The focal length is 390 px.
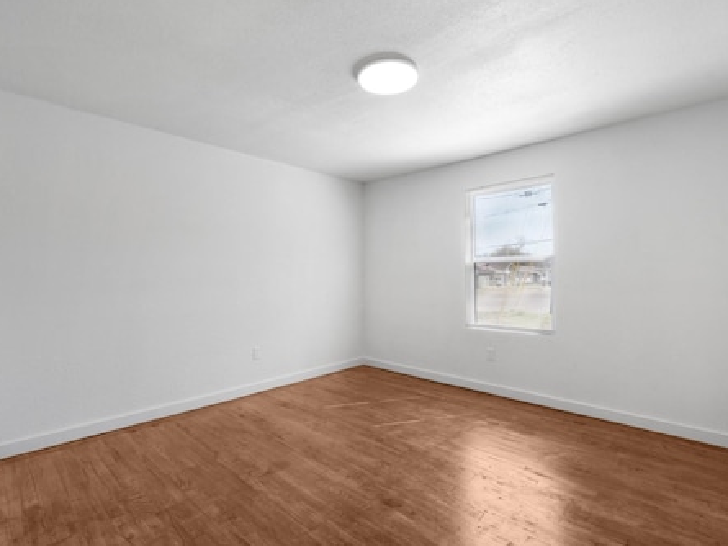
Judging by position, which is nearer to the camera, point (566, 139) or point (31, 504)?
point (31, 504)

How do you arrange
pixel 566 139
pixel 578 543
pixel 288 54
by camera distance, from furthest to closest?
pixel 566 139 > pixel 288 54 > pixel 578 543

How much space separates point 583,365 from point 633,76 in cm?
233

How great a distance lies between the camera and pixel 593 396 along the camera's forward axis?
139 inches

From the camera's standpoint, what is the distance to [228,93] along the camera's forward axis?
2855 mm

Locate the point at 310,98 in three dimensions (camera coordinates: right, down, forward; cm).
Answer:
(-41, -128, 294)

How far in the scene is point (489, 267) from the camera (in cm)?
440

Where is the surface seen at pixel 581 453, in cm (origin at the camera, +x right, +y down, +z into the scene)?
(154, 129, 278)

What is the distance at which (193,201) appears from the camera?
3.72m

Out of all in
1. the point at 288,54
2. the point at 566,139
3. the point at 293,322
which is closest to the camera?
the point at 288,54

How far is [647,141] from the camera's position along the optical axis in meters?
3.32

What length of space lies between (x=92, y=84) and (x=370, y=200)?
3.42m

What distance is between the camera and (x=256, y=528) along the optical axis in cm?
193

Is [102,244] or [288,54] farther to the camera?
[102,244]

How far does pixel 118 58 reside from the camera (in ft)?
7.84

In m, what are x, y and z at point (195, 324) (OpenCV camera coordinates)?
(-1.63, 0.50, 3.70)

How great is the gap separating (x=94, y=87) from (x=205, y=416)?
2.73m

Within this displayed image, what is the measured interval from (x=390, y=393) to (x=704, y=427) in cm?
259

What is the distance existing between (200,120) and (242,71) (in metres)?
0.94

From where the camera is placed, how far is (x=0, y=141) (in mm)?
2712

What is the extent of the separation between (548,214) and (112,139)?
400 centimetres

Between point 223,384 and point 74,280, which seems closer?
point 74,280

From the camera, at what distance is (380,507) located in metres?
2.11
